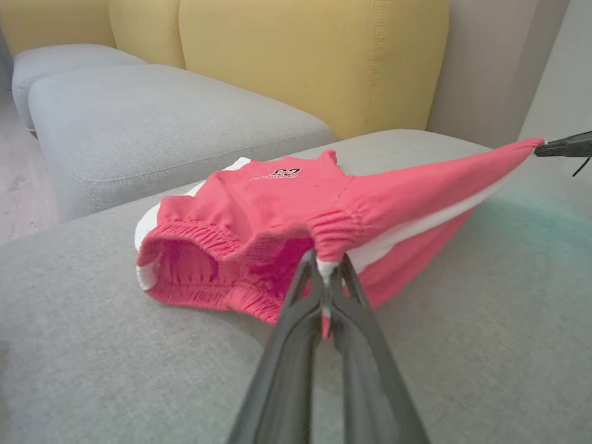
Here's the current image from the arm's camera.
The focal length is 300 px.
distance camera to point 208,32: 1184 mm
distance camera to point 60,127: 679 mm
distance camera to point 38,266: 260 mm
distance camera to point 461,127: 842 mm
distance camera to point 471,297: 233 mm
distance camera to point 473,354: 193 mm
